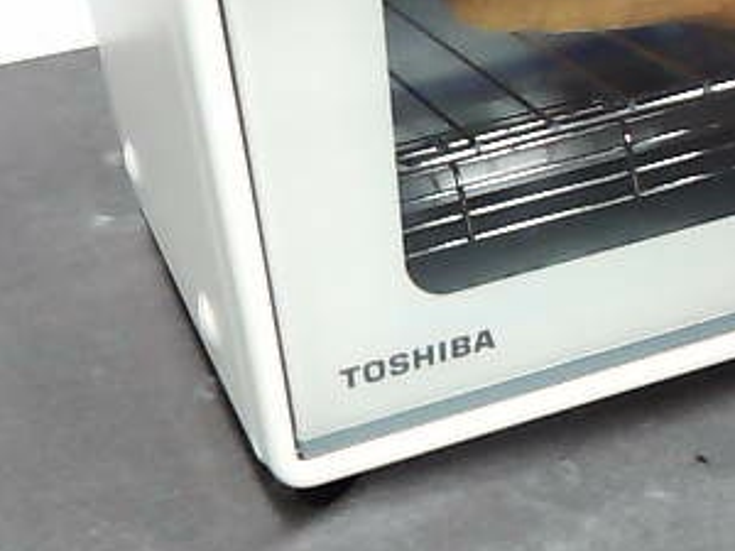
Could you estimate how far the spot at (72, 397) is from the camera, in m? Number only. 0.371
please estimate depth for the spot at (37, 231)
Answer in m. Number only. 0.490
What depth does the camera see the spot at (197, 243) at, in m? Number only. 0.294
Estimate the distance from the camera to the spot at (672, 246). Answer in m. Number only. 0.288
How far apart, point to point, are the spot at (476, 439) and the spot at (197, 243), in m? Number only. 0.103
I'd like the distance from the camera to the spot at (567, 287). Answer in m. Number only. 0.283
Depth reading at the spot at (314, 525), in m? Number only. 0.304
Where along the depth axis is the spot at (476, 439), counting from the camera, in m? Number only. 0.330
